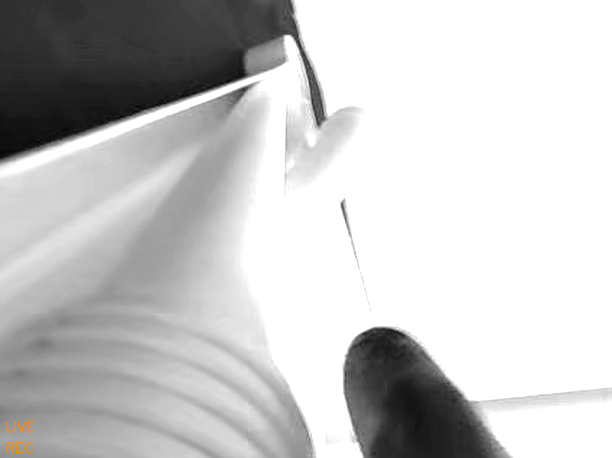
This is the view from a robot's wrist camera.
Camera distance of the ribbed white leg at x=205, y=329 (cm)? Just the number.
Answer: 4.8
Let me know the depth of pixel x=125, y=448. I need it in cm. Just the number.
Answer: 3.6
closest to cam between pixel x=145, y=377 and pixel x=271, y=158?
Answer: pixel x=145, y=377
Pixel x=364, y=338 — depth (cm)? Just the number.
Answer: 10.5
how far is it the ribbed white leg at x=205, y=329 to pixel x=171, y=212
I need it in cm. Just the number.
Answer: 2.4
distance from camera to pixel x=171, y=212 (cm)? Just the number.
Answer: 6.8
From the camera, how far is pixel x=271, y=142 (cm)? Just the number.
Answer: 9.3
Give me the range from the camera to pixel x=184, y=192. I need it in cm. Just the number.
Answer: 7.2
